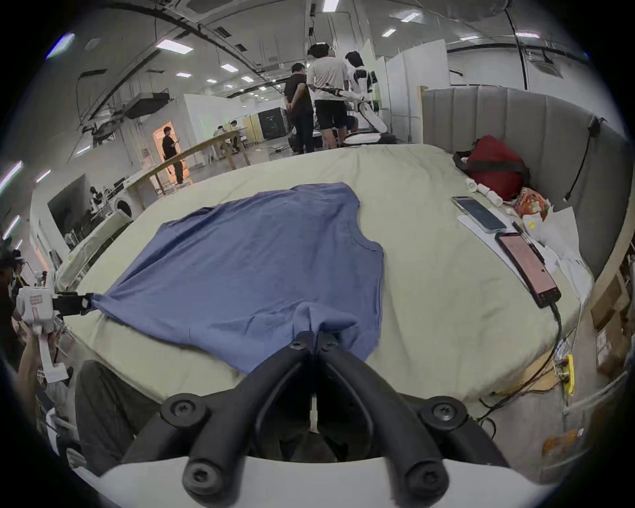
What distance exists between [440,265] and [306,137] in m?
2.869

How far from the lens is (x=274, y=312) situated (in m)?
0.201

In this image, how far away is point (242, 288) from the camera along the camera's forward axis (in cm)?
25.5

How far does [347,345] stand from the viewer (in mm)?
162

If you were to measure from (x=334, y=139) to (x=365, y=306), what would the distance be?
104.23 inches

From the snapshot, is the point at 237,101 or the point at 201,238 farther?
the point at 237,101

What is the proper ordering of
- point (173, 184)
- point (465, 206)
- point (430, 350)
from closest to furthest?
point (430, 350) → point (465, 206) → point (173, 184)

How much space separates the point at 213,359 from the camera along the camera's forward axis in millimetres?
170

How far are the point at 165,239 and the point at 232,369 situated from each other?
470mm

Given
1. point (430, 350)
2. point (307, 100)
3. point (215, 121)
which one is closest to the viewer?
point (430, 350)

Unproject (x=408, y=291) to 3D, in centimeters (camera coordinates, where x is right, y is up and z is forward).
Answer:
(11.3, -4.7, 21.3)

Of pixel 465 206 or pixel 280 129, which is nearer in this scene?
pixel 465 206

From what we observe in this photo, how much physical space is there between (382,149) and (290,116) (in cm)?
224.5

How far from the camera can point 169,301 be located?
9.66 inches

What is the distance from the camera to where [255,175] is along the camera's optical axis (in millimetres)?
791

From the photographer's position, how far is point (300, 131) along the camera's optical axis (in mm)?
2426

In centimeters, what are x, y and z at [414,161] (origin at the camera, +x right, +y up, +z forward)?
(37.5, 36.1, 61.0)

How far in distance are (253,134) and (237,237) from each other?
7.920m

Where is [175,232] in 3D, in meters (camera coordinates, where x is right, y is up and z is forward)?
(-0.418, 0.064, 0.447)

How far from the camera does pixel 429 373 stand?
0.136 meters

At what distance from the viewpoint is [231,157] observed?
5.512 feet

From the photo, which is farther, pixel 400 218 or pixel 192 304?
pixel 400 218

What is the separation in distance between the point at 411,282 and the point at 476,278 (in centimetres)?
10.5
